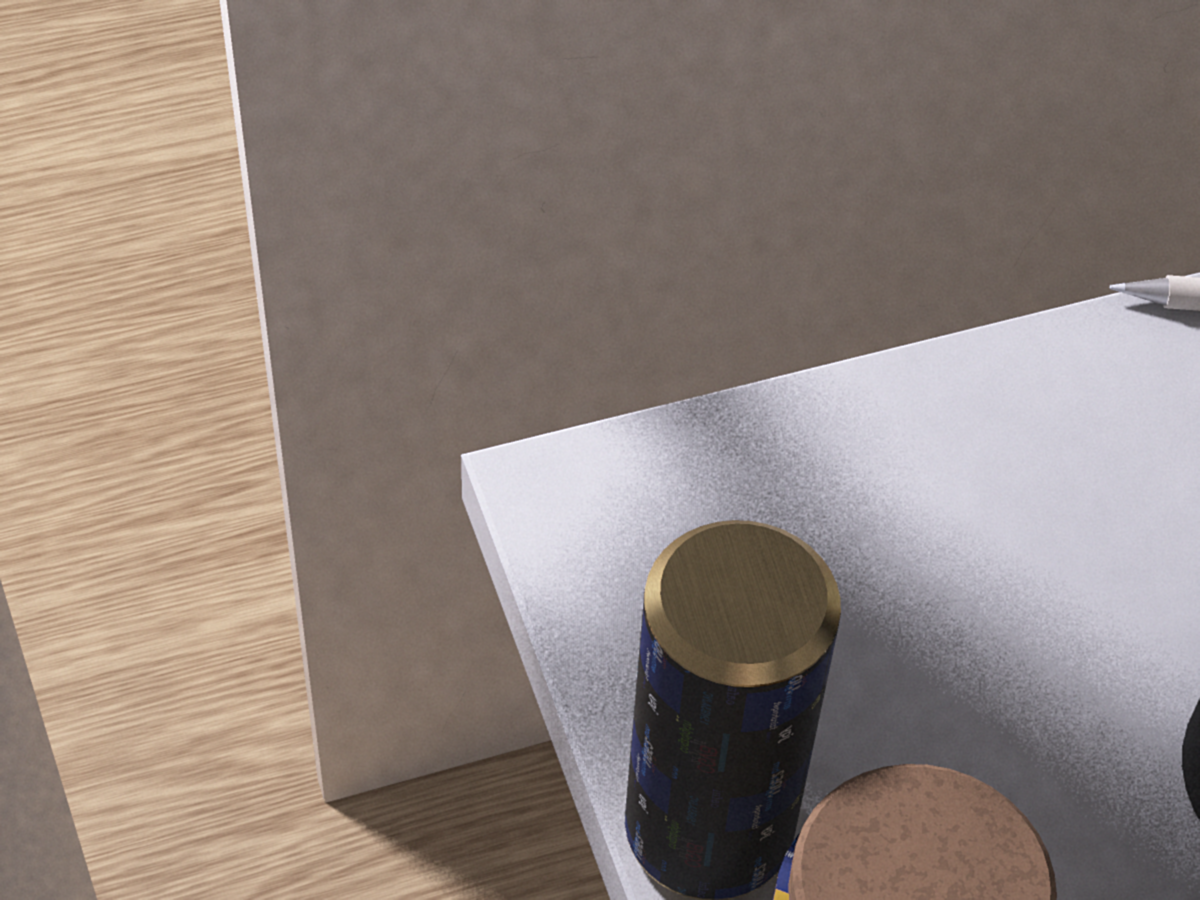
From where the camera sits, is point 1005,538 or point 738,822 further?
point 1005,538

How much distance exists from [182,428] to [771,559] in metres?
1.325

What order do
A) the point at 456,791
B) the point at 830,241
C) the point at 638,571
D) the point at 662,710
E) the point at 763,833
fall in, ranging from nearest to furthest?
the point at 662,710, the point at 763,833, the point at 638,571, the point at 830,241, the point at 456,791

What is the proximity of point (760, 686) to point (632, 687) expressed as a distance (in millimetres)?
153

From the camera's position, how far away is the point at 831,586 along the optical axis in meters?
0.640

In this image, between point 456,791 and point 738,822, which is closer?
point 738,822

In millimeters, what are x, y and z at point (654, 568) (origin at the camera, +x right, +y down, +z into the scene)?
(15, 32, 643)

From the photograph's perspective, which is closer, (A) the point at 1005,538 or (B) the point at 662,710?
(B) the point at 662,710

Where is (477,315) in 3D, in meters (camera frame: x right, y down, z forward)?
(-0.069, -0.076, 1.337)

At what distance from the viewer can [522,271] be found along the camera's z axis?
131.9 centimetres

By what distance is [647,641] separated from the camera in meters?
0.641

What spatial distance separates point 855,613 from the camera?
794mm

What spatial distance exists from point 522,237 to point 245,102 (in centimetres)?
20.1

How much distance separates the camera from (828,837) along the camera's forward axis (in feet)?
2.018

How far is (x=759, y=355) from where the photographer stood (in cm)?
145.6

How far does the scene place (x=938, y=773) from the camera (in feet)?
2.059

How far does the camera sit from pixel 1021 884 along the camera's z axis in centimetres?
60.9

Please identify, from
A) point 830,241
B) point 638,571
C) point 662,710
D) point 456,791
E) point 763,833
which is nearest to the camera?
point 662,710

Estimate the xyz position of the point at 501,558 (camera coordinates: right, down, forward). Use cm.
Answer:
(-3.3, 3.7, 80.4)

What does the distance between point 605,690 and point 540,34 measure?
49.9cm

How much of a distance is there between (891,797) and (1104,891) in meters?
0.145

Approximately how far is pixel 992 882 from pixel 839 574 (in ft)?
0.678

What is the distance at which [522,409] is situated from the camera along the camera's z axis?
1.419 metres
